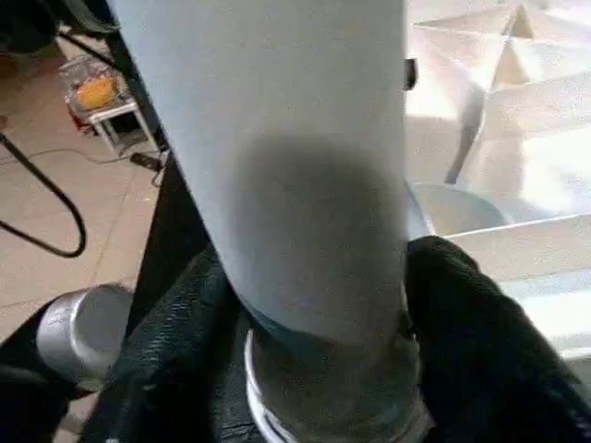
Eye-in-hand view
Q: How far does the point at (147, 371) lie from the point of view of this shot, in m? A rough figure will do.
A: 0.06 m
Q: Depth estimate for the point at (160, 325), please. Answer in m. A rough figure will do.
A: 0.07 m
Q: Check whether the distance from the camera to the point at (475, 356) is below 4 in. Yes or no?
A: yes
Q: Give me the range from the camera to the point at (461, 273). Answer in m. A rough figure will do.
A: 0.08 m
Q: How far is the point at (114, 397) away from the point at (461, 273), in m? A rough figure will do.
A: 0.07 m
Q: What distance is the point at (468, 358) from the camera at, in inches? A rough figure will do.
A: 3 in
